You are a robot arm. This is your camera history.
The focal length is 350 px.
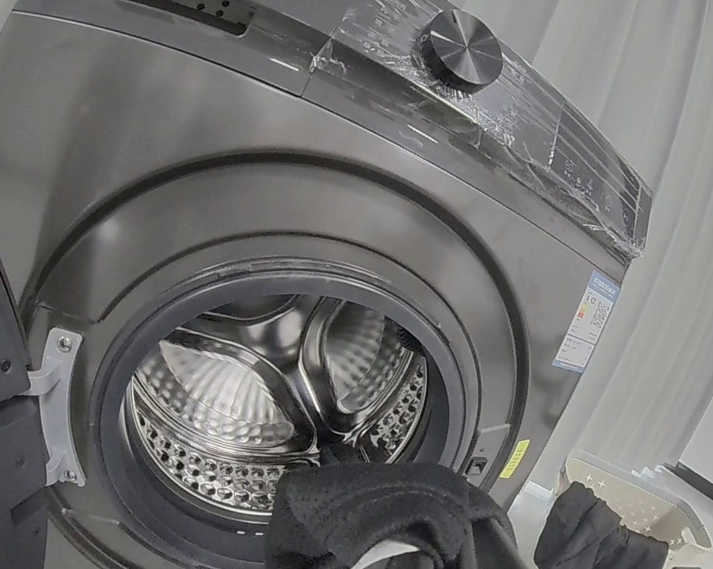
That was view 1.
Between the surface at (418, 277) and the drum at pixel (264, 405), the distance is 419 mm.
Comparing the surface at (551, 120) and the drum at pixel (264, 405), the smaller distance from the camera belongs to the surface at (551, 120).
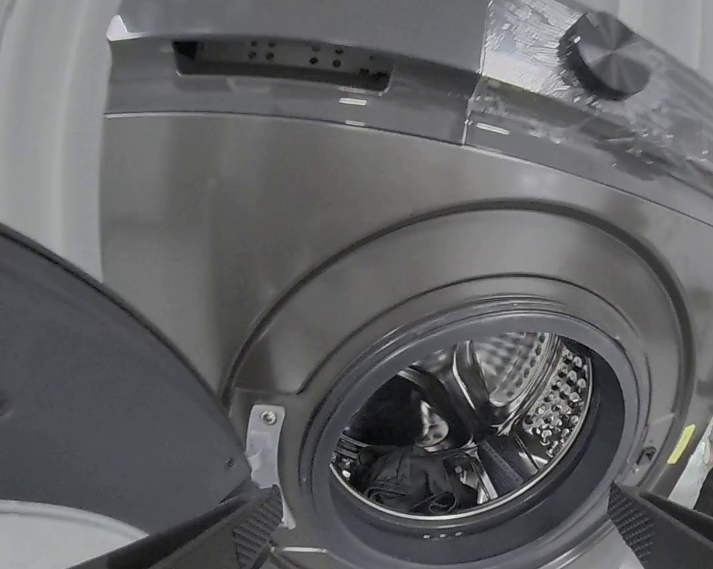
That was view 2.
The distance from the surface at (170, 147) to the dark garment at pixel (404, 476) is 465 mm.
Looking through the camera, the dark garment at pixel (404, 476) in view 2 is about 444 mm away.
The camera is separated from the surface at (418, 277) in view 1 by 265 mm.
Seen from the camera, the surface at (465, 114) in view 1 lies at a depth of 220 mm.
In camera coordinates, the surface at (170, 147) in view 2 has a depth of 184 mm.
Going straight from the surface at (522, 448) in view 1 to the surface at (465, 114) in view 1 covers 344 mm.
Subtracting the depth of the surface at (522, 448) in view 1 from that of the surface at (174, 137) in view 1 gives -143 mm.
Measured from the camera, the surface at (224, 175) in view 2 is 189 mm away.
